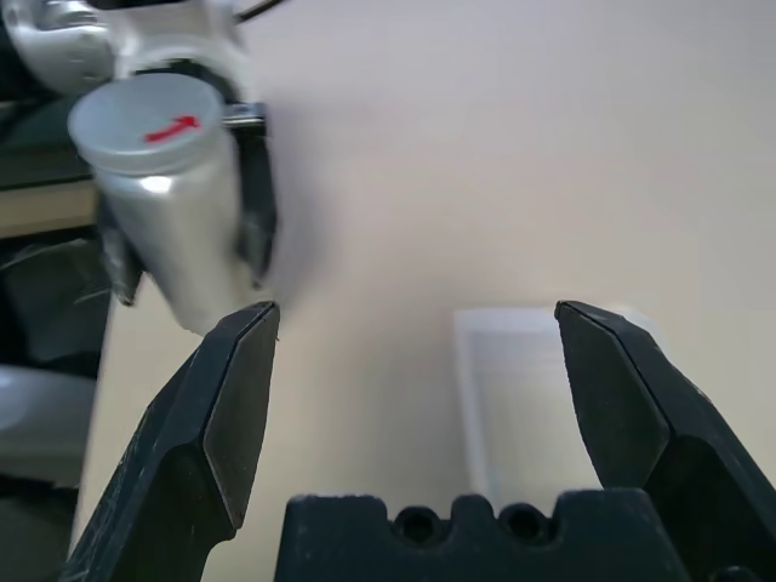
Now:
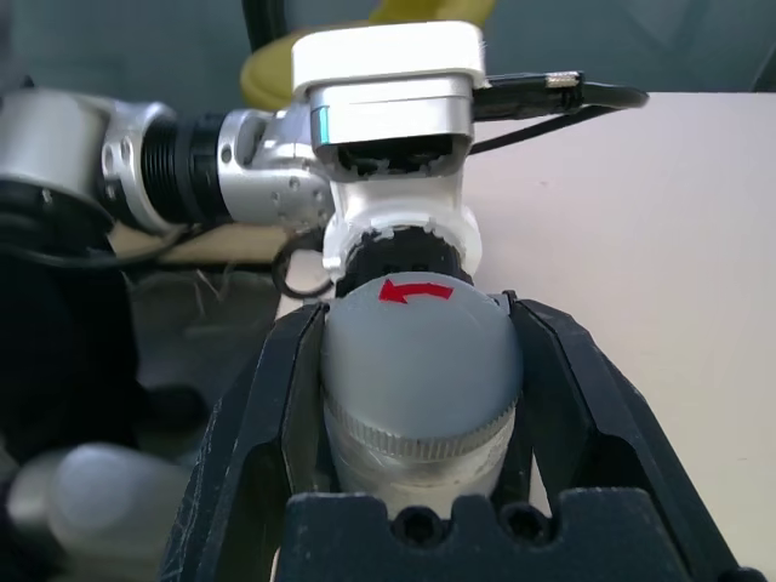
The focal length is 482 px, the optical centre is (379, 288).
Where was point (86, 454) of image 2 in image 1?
out of view
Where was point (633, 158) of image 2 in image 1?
[451, 45]
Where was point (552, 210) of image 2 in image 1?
[380, 95]
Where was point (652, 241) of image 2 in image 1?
[464, 109]
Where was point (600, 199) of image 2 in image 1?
[422, 81]
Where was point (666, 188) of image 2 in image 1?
[477, 66]
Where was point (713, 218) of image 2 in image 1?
[513, 85]
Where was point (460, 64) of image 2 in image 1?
out of view
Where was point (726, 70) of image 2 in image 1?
out of view
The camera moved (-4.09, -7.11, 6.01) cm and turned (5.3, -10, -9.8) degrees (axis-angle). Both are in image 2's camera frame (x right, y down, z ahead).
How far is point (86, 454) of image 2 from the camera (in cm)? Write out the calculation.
In image 1: out of view, so can't triangulate
Estimated depth ≈ 40.0 cm
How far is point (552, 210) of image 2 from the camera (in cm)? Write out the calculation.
In image 1: (380, 95)
Lens distortion: small
Corrected for the turn = (380, 95) rotated by (-5.3, 10, 9.8) degrees = (492, 152)
Parallax in x = 492 - 552 = -60 px
Pixels from centre = 492 - 379 = 113 px
Depth = (focal length × move right - pixels from centre × move ahead) / parallax = (482 × (-4.09) - 113 × 6.01) / (-60) = (-1971.38 - 679.13) / (-60) = -2650.51 / (-60) = 44.2 cm
